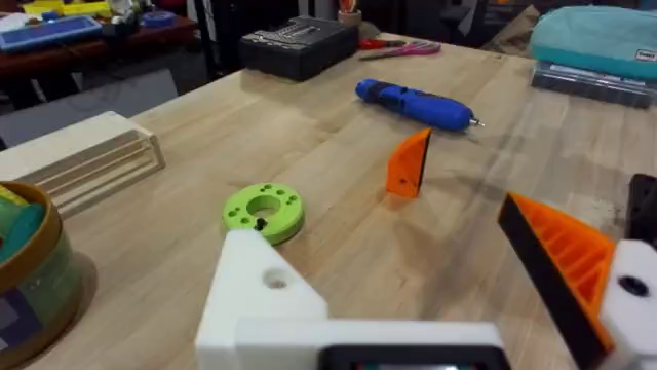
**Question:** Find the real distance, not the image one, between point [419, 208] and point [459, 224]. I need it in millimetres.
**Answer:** 48 mm

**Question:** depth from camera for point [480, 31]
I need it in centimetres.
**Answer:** 164.8 cm

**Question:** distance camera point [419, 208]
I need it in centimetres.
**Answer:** 44.1 cm

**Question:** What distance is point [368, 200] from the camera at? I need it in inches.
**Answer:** 17.8 in

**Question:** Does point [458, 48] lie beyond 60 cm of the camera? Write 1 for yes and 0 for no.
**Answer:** 1

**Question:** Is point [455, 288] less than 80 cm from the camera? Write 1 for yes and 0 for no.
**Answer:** 1

